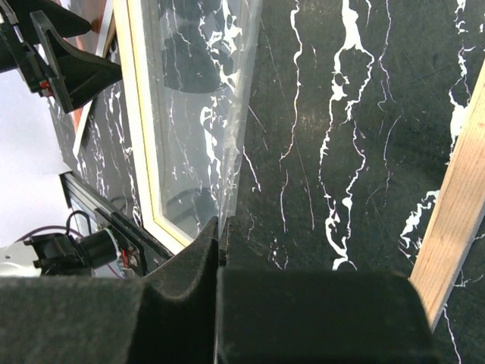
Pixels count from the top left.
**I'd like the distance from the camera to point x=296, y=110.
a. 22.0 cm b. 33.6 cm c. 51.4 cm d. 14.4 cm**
a

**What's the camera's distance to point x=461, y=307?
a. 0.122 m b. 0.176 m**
b

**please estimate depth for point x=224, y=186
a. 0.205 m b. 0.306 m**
b

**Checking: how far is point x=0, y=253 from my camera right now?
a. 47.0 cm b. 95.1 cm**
a

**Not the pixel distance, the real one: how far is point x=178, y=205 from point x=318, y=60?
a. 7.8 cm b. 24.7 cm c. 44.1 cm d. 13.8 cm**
b

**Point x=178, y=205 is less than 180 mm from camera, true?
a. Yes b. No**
b

